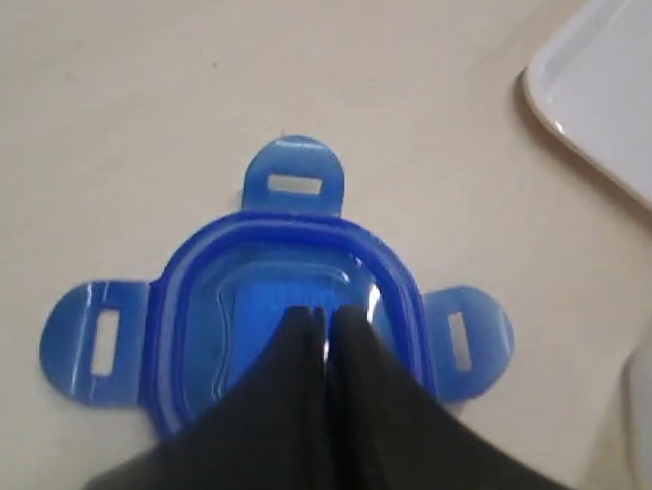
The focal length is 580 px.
The distance from the surface at (604,393) to the surface at (546,189) is 78 mm.
In camera coordinates, the surface at (619,13) has a depth of 291 mm.
The range offset of the surface at (623,110) beyond the surface at (46,404) is 102 mm.
The 3D distance between the surface at (46,404) and the surface at (623,110) comes to 249 mm.
In this image, the depth of the surface at (546,189) is roughly 227 mm.
